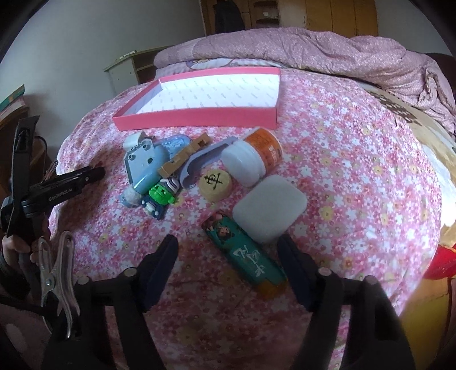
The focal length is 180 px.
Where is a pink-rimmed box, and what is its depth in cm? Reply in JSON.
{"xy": [228, 96], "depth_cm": 26.6}
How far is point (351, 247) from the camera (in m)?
0.112
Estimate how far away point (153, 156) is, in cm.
18.2
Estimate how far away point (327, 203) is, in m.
0.139
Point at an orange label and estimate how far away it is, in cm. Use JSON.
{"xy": [262, 139], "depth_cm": 14.2}
